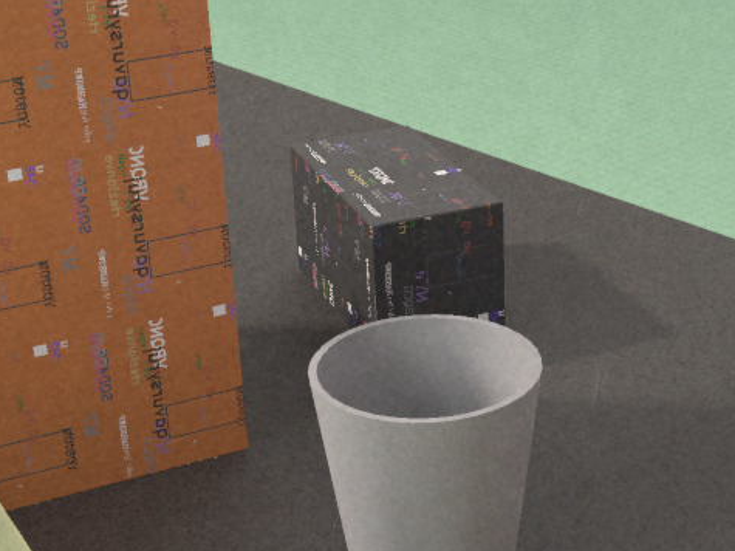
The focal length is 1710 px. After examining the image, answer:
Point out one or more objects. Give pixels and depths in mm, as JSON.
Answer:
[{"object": "cup", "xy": [429, 472], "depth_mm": 587}, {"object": "box", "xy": [396, 229], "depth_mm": 797}]

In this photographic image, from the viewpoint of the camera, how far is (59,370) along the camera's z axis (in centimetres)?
70.2

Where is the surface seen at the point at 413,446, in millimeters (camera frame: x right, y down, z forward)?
(16, 58, 581)

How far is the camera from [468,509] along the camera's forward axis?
598mm

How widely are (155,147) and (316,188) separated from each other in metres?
0.192

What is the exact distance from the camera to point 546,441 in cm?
74.5

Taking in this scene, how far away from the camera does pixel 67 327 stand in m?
0.696

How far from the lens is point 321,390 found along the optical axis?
600 mm

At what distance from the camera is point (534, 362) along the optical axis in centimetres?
61.1

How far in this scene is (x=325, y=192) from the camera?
853 mm

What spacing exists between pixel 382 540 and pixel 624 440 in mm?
173

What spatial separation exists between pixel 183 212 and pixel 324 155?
0.631 ft

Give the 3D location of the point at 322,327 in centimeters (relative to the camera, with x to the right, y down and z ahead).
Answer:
(-2.3, 2.6, 86.1)

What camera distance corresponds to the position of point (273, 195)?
3.372ft
